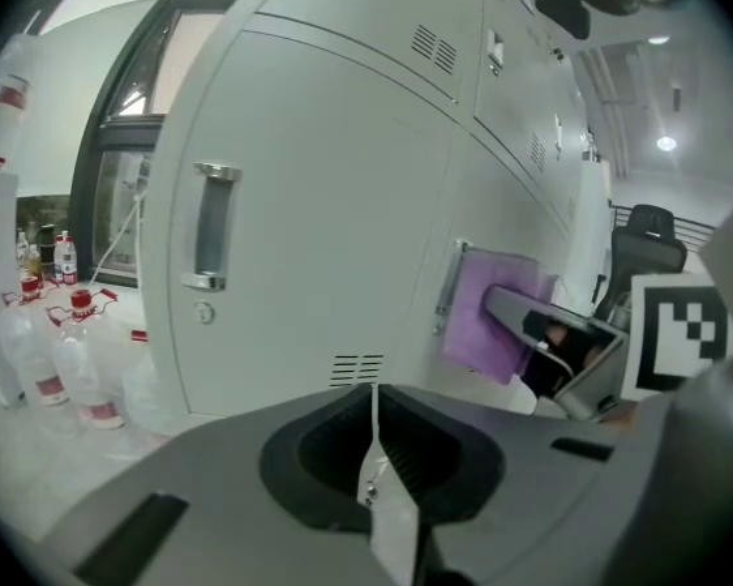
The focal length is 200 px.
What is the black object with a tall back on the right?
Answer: An office chair.
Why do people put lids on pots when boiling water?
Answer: A lid traps heat, so the water boils faster.
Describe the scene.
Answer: A gripper is in front of pale grey metal lockers, with a purple cloth hanging on one of them. Large clear plastic bottles stand on the left near a dark-framed window. On the right are a black office chair and a black-and-white square marker.
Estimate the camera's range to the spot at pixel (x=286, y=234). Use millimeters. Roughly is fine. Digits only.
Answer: 169
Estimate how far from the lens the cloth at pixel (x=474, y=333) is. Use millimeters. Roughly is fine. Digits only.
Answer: 189
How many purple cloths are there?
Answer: There is one purple cloth.
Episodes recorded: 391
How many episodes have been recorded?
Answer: 391 episodes.
